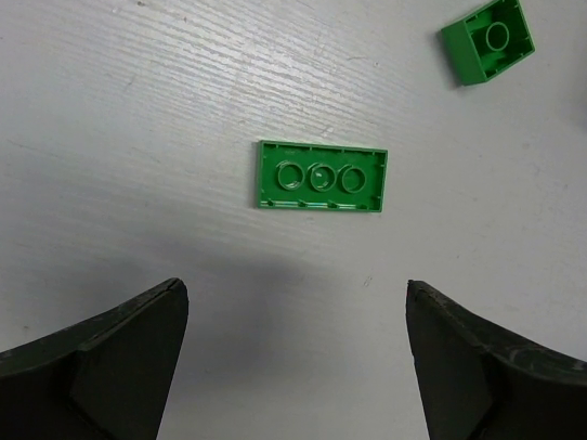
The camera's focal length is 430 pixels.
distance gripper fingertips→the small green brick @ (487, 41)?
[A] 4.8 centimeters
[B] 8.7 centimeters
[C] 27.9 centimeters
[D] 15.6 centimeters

[D]

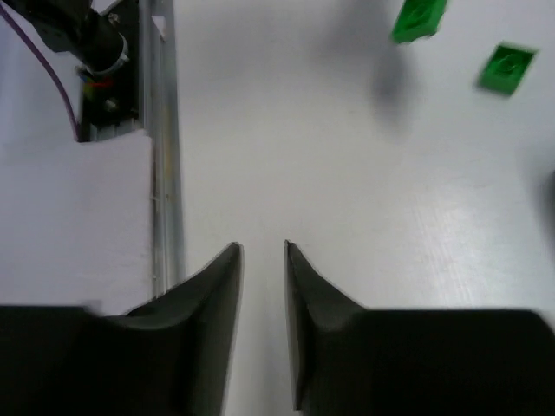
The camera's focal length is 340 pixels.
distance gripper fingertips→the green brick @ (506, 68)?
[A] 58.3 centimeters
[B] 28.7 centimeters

[B]

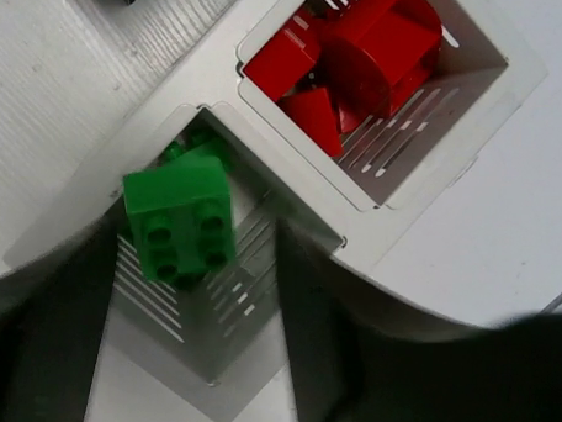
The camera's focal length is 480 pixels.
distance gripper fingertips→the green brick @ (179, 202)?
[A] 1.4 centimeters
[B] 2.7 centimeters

[A]

